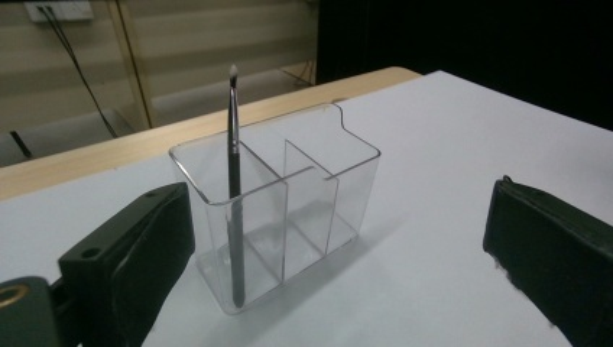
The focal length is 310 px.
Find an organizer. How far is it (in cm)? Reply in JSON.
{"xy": [302, 226], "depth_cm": 20.1}
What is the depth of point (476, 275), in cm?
24.6
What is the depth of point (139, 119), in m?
1.414
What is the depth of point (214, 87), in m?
2.025
